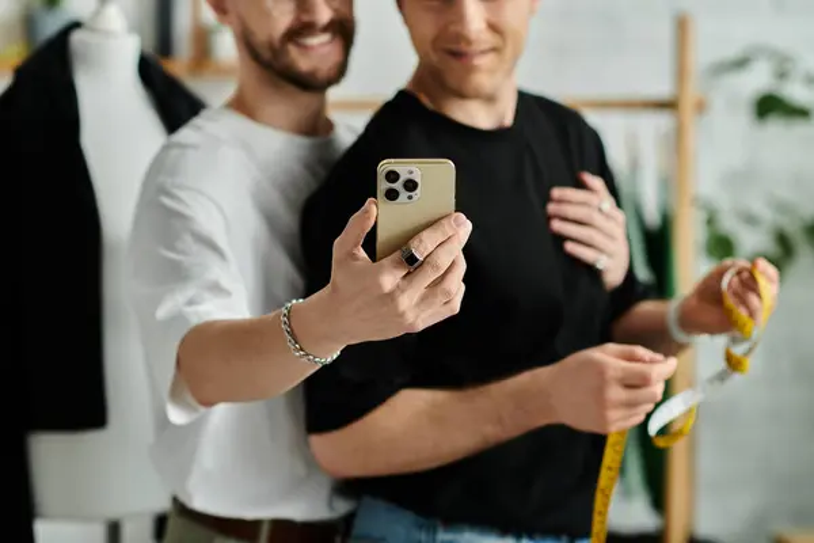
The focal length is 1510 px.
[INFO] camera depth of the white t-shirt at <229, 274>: 1.86 metres
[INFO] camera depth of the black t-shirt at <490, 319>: 1.81 metres
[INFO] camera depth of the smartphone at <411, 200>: 1.50 metres
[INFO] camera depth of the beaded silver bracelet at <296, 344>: 1.61 metres
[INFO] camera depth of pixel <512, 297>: 1.82 metres
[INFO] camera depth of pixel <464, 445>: 1.84 metres
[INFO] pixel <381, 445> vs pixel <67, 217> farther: pixel <67, 217>
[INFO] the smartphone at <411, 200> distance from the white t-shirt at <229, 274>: 0.43 metres
